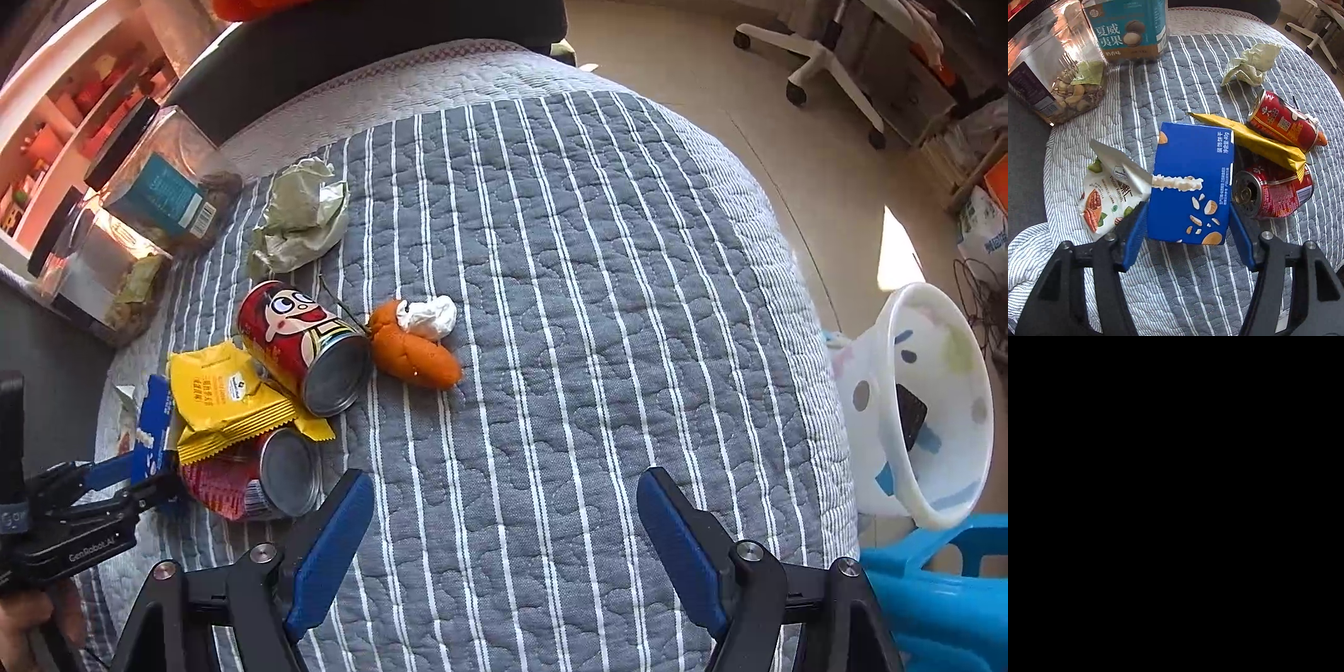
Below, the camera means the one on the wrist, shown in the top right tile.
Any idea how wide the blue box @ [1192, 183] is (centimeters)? I'd say 5.6 cm.
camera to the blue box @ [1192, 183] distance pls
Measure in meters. Around 0.113 m.
